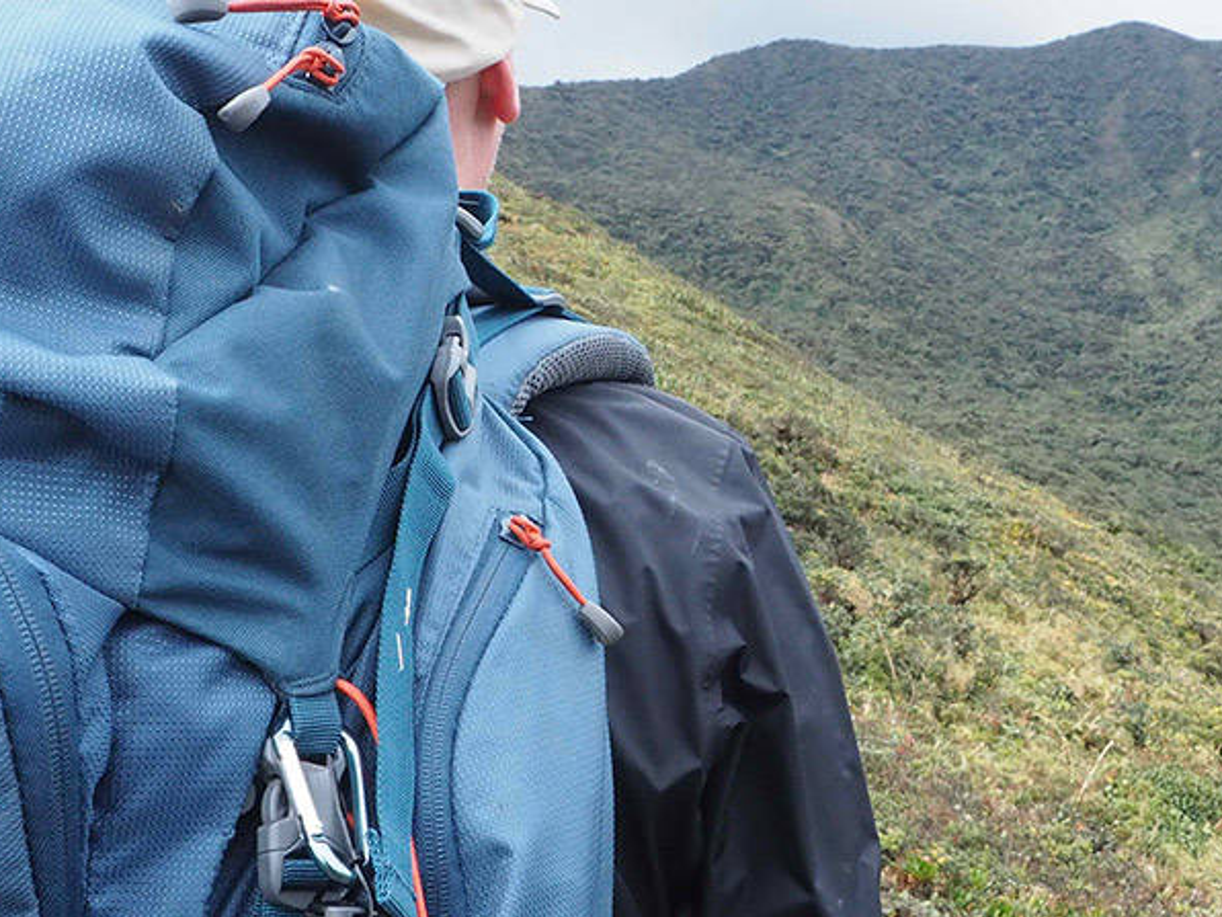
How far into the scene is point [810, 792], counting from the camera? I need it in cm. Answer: 76.2 cm from the camera.
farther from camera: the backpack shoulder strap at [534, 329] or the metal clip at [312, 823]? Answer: The backpack shoulder strap, by depth.
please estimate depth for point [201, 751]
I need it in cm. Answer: 54.7 cm from the camera.
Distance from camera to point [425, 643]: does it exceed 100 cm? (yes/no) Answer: No.
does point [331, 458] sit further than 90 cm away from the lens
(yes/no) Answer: No.
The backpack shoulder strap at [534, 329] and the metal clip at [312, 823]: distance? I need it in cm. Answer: It comes to 29.1 cm.
